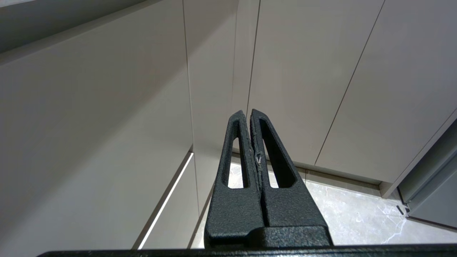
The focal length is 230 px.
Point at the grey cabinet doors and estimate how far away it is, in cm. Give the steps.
Location: (303, 78)
Edges: (255, 45), (348, 84)
Size in pixels = sqrt((348 - 255)^2 + (84 - 45)^2) = 101 px
Real size: about 32.0 cm
Distance from the camera = focal length * real size / size in pixels = 230 * 32.0 / 101 = 72.9 cm
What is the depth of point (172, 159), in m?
0.446
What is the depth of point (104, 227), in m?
0.287
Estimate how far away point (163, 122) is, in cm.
37.3
